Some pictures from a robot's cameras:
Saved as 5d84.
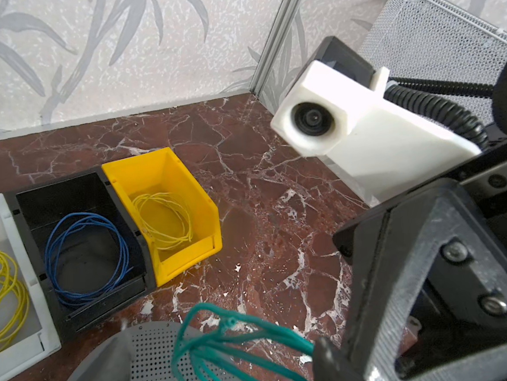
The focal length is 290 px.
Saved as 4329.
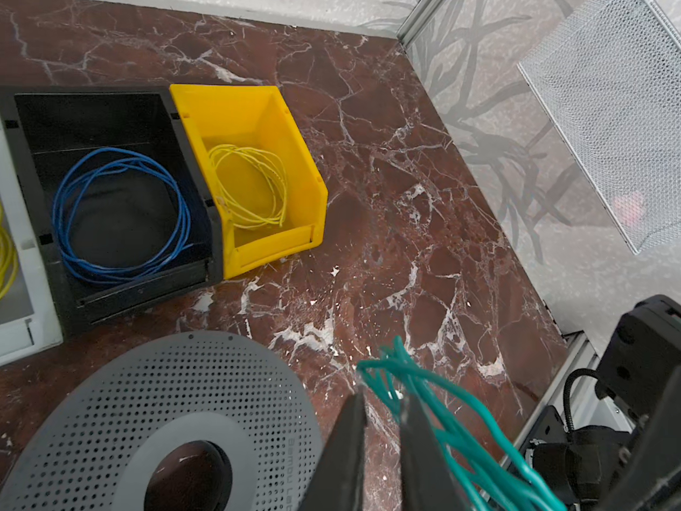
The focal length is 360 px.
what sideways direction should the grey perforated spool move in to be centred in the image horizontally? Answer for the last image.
Right.
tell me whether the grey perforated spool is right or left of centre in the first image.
Left.
